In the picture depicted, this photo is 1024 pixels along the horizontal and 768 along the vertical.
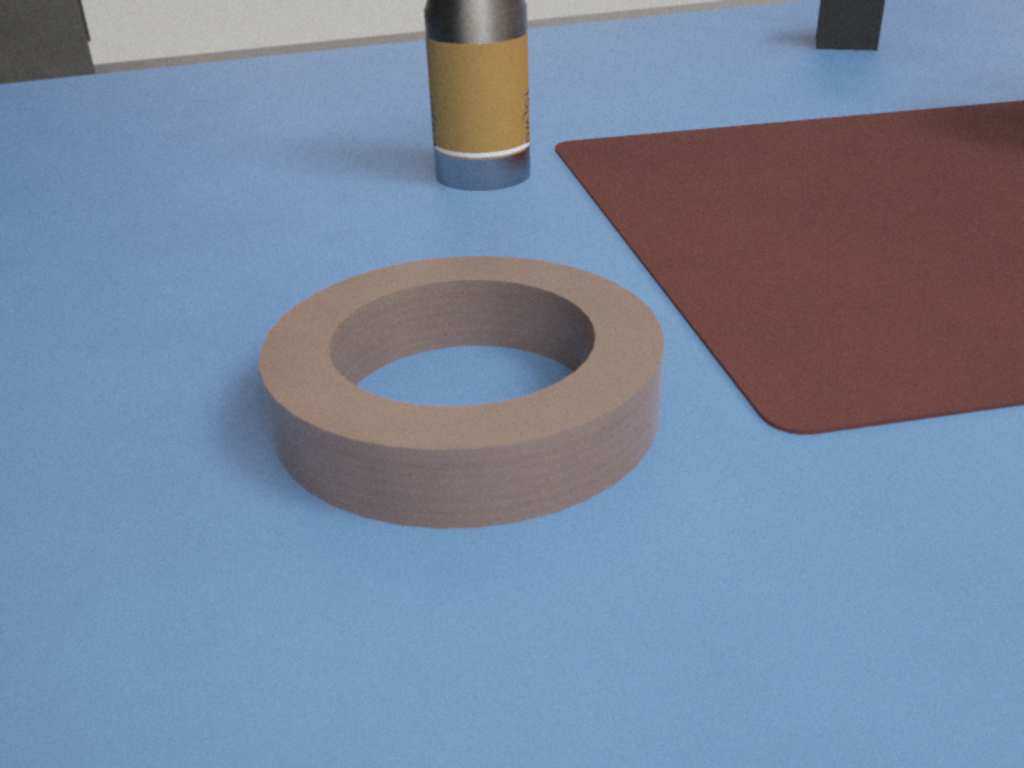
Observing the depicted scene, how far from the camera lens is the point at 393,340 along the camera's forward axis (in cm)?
31.5

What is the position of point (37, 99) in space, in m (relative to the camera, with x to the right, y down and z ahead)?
(-0.303, -0.181, 0.626)

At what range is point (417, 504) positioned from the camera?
9.52 inches

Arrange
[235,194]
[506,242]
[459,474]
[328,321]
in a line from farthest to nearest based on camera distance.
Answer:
[235,194] > [506,242] > [328,321] > [459,474]

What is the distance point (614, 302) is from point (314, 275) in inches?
5.36

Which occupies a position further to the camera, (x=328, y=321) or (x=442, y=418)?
(x=328, y=321)

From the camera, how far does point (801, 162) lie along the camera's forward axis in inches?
18.56

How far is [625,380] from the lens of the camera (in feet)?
0.84

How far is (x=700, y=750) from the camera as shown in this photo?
0.19 meters

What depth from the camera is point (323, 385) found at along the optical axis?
0.26 meters

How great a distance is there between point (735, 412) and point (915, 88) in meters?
0.39

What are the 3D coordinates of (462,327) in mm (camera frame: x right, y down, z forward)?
(-16, -19, 323)

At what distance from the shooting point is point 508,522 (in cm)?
24.5

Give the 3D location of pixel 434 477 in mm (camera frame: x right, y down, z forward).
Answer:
(-19, 23, 237)

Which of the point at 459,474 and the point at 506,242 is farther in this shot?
the point at 506,242

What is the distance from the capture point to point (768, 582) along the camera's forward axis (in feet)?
0.74

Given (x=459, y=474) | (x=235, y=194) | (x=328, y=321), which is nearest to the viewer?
(x=459, y=474)

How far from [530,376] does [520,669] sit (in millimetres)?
121

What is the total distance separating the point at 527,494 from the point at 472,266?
10.5 cm

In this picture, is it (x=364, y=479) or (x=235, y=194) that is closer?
(x=364, y=479)

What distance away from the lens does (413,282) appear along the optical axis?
0.31 m

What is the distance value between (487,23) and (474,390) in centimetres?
19.4

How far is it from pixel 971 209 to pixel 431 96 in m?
0.24
